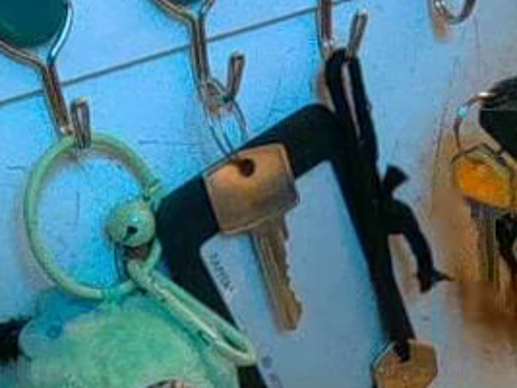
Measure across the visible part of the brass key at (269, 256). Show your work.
Actual size ≈ 5.6 cm
Edges: (241, 152), (289, 328)
Apparent size = √((289 - 241)² + (328 - 152)²) = 182 px
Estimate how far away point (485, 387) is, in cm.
30.1
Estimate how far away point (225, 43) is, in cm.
21.8
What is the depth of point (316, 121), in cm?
23.3
